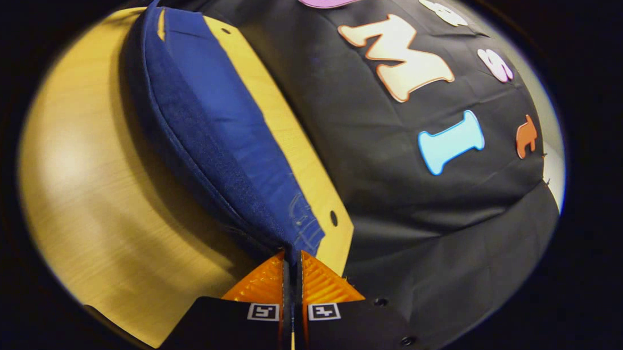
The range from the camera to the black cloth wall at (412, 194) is 0.60 m.
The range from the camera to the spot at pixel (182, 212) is 0.15 m.
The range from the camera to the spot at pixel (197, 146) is 0.11 m.
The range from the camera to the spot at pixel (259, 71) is 0.49 m.
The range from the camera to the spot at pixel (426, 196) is 0.59 m.
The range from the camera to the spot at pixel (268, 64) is 0.53 m.
